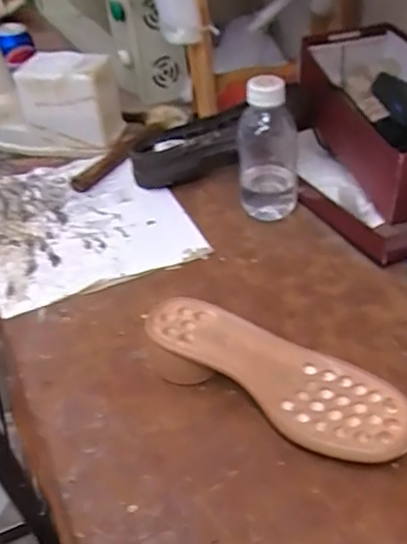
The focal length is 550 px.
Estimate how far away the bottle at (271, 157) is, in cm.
64.7
